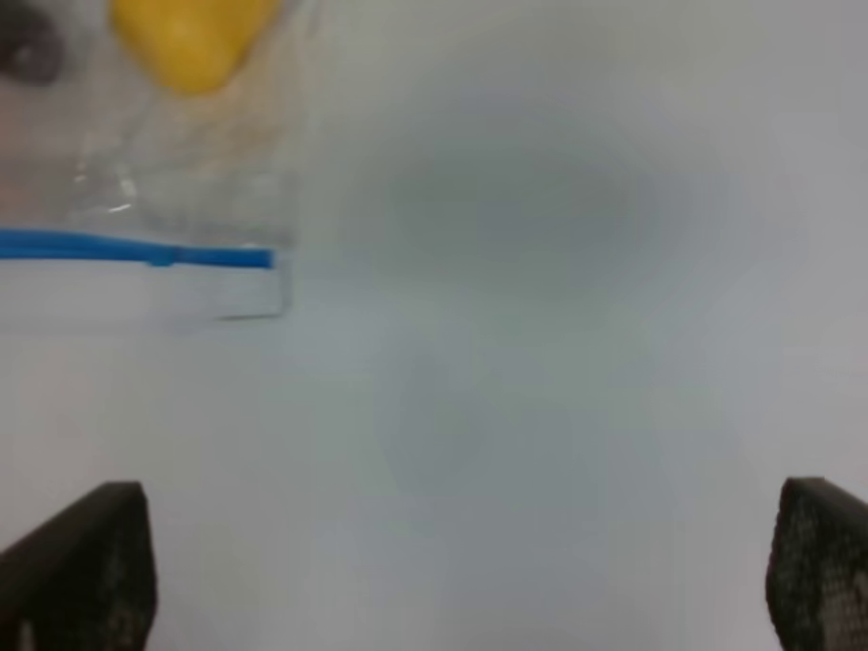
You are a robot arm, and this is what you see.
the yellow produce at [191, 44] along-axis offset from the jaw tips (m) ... 0.370
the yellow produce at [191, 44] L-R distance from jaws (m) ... 0.132 left
